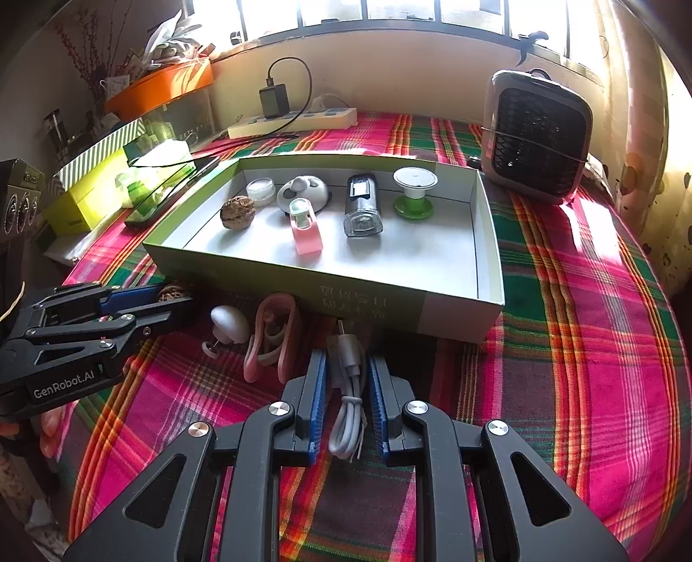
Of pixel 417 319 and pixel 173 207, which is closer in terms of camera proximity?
pixel 417 319

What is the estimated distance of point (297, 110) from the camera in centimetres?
48.6

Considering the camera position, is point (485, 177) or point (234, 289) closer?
point (234, 289)

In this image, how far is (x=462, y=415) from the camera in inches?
4.28

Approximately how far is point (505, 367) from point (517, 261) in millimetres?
90

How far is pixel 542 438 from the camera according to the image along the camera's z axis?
0.091 m

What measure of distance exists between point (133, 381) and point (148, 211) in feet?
0.907

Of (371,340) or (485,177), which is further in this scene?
(485,177)

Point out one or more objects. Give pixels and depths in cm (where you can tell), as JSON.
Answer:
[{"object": "box", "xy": [281, 277], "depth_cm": 13.5}, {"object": "coiled white cable", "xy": [346, 415]}]

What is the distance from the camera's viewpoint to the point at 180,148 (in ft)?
1.093

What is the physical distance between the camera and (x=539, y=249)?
0.572ft

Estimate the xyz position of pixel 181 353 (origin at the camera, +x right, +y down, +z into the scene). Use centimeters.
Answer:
(-10.3, 4.0, 14.3)

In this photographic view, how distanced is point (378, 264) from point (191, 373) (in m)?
0.137

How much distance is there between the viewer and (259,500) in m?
0.044

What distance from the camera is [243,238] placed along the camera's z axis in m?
0.206

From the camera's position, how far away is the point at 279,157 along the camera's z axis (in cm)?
23.6

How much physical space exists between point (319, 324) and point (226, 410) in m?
0.071

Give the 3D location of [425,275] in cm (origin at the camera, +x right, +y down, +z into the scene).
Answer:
(5.2, -1.0, 16.4)
